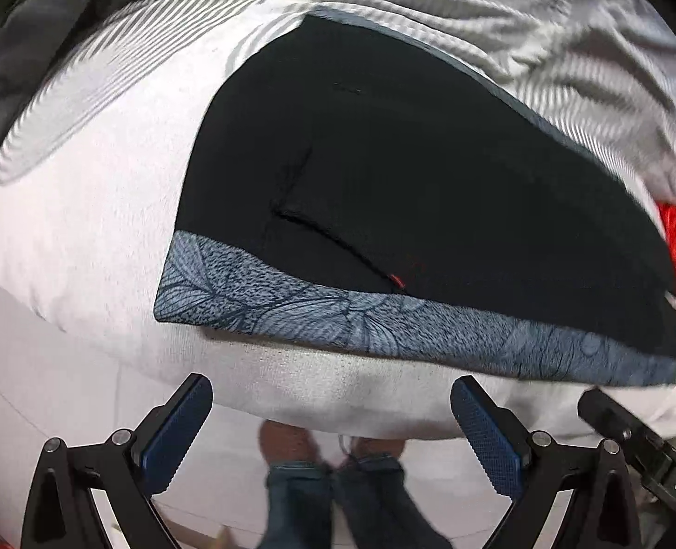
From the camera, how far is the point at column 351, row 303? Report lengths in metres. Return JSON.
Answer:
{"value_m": 0.15}
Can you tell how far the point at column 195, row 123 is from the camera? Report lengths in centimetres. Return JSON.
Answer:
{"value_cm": 18}
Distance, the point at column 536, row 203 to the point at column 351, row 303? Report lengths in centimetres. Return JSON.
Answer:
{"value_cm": 17}
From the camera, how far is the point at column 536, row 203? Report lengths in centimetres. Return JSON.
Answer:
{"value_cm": 18}
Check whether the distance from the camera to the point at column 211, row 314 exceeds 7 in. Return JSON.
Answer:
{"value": false}
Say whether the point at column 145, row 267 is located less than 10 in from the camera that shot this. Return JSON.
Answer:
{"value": true}
